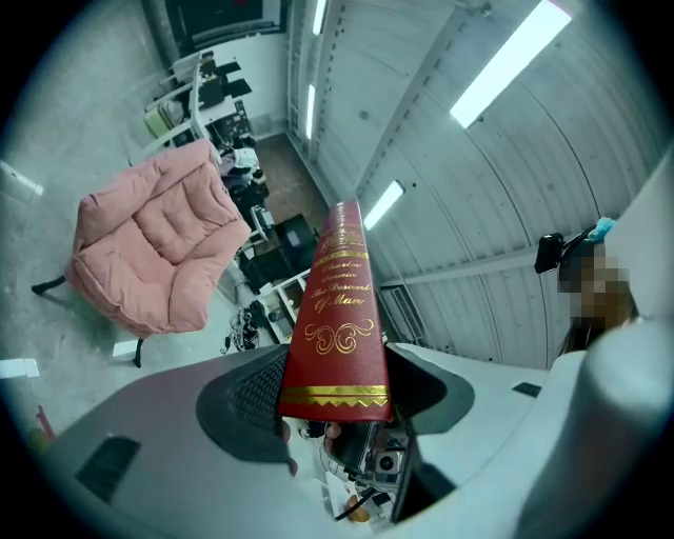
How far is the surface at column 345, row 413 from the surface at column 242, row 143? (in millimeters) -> ~3868 millimeters
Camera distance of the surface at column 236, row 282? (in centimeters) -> That's 236.6 centimeters.
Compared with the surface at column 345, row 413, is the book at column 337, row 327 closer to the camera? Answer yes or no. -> no
